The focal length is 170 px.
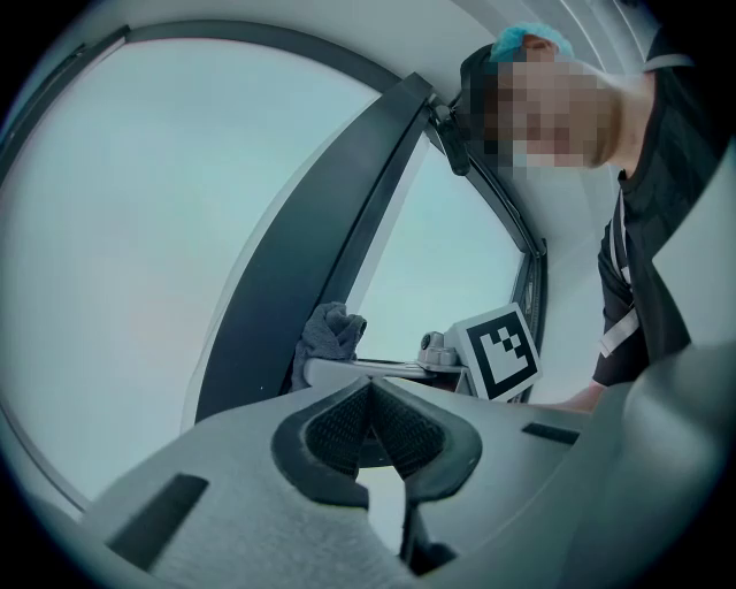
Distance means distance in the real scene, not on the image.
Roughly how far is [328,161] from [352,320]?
0.629 ft

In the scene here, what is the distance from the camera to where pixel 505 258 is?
2.120ft

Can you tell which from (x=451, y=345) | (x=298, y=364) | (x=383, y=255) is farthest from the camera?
(x=383, y=255)

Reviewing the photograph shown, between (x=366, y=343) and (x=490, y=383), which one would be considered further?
(x=366, y=343)

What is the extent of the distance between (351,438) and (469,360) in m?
0.088

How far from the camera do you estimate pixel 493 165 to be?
0.420m

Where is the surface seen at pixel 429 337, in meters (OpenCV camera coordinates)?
(0.062, 0.045, 0.167)

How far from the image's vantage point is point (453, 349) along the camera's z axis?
0.118 meters

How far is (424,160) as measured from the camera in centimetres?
45.0

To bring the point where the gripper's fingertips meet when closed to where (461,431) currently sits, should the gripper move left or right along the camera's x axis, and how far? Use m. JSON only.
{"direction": "right", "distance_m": 0.027}

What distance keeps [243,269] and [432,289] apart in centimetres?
47.7

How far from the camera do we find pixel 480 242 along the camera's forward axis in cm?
56.8

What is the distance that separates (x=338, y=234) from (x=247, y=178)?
23.8 centimetres

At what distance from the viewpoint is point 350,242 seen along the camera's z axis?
220mm

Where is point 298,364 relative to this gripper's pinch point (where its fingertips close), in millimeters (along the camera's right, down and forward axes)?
(-72, 13, 38)

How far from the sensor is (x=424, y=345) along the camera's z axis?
16.6 cm

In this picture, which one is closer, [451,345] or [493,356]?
[493,356]

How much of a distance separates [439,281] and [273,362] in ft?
1.599

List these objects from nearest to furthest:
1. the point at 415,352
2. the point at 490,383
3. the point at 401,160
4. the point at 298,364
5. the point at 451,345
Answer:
1. the point at 490,383
2. the point at 451,345
3. the point at 298,364
4. the point at 401,160
5. the point at 415,352

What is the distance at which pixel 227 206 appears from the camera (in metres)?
0.241

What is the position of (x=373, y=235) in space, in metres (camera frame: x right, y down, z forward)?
(0.007, -0.082, 0.238)

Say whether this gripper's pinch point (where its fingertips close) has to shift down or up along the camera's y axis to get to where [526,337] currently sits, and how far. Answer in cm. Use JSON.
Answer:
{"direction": "up", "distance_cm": 1.9}

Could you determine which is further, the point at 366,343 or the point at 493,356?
the point at 366,343

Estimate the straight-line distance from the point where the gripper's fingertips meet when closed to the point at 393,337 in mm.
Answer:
369

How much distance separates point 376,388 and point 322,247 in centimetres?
14.3

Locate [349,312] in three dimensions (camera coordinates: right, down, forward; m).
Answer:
(-0.045, 0.046, 0.412)

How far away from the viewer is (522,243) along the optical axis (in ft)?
2.106
